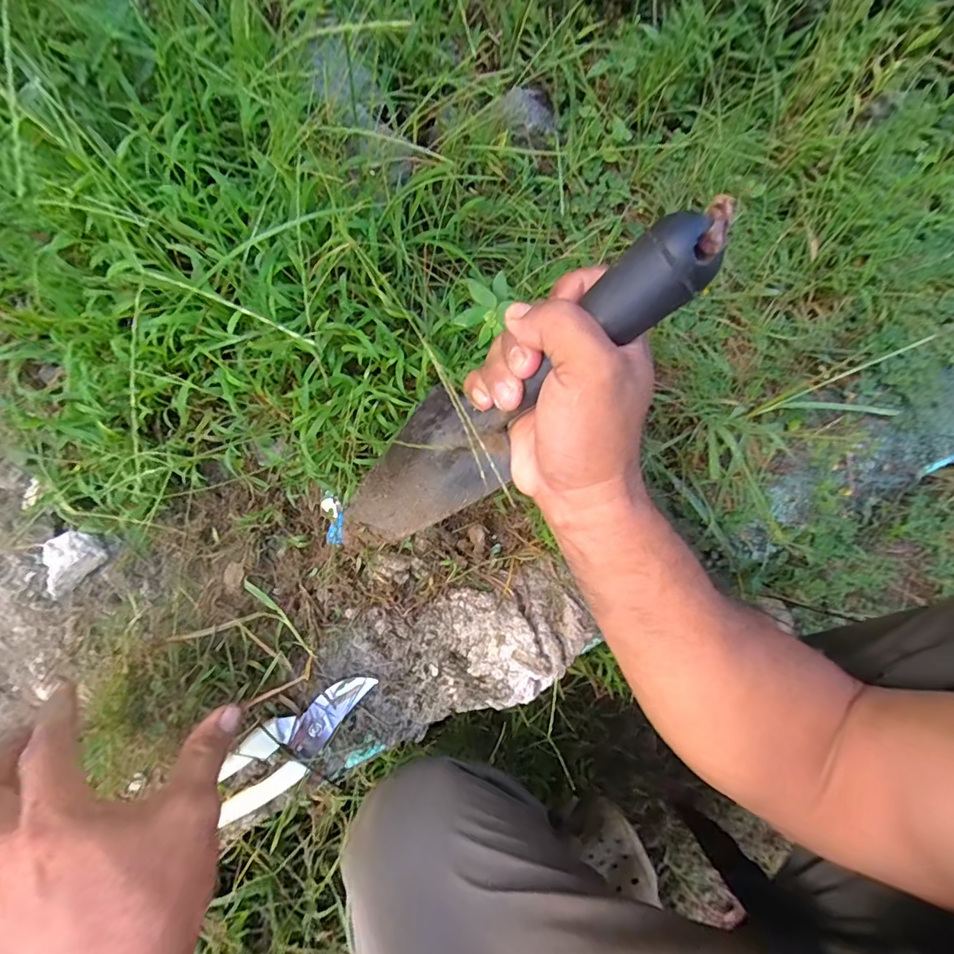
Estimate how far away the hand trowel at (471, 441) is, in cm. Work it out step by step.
Endpoints: (366, 546), (725, 194)
True span ≈ 26.8 cm
Span in pixels = √((725 − 366)² + (546 − 194)²) = 503 px
Focal length ≈ 470 px
Depth = focal length × true span ÷ span in pixels = 470 × 26.8 ÷ 503 = 25.0 cm
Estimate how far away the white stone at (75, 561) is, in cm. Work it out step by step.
Endpoints: (45, 591), (101, 541)
True span ≈ 5.4 cm
Span in pixels = √((101 − 45)² + (591 − 541)²) = 75 px
Depth = focal length × true span ÷ span in pixels = 470 × 5.4 ÷ 75 = 33.8 cm
